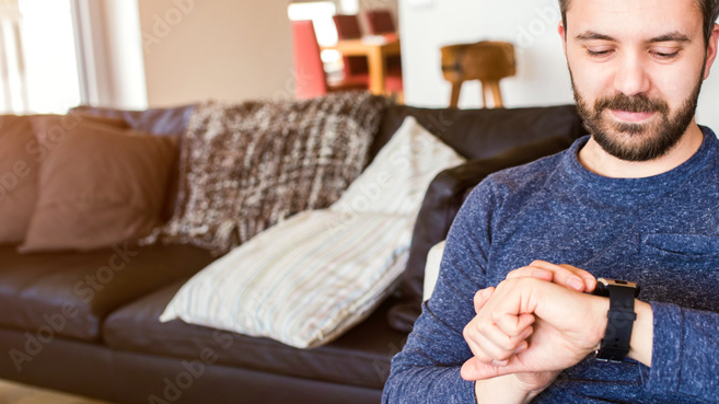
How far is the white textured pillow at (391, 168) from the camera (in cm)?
235.0
